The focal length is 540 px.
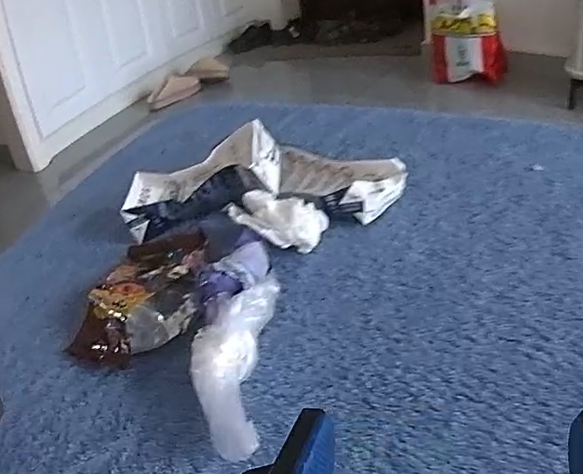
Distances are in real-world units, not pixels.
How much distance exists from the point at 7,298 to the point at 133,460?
0.235 metres

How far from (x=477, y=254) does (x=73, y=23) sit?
2.143 metres

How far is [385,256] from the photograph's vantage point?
356 millimetres

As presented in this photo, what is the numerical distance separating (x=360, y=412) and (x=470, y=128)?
0.313 m

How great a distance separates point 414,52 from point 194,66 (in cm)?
99.4

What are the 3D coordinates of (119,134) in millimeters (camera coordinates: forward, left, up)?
(2140, 731, 421)

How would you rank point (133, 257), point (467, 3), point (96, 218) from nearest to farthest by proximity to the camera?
point (133, 257), point (96, 218), point (467, 3)

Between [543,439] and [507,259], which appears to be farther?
[507,259]

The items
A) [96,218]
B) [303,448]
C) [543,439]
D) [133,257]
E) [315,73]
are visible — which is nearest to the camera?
[303,448]

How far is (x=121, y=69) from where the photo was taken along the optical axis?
89.34 inches

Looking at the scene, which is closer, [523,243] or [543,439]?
[543,439]

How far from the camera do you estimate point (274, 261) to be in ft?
1.240

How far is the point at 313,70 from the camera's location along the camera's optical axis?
7.226 ft

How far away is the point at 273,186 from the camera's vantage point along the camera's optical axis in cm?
40.9

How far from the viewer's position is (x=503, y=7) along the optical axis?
5.744 ft

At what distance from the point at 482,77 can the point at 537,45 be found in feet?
0.816

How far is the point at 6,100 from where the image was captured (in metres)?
1.862

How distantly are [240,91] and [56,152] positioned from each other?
81.2 centimetres

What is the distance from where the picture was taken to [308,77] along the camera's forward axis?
2.148 m

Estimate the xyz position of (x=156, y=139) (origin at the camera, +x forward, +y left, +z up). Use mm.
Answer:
(608, 161, 112)

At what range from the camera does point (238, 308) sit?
0.297 metres

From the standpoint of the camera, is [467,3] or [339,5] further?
[339,5]

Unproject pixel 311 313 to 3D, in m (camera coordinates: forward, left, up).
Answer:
(0.328, -0.012, -0.046)
